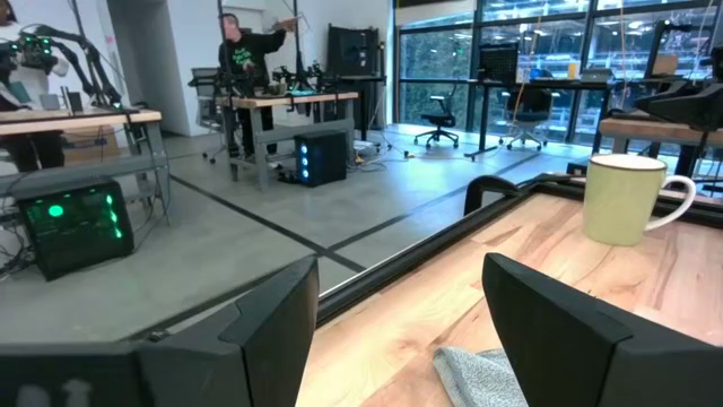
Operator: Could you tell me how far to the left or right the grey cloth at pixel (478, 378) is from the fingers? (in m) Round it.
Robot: right 0.08 metres
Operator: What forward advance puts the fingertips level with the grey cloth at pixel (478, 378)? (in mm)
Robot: approx. 123 millimetres
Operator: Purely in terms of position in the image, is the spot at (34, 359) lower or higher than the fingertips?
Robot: lower
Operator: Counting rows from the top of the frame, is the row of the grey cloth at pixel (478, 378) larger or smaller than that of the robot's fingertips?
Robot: larger
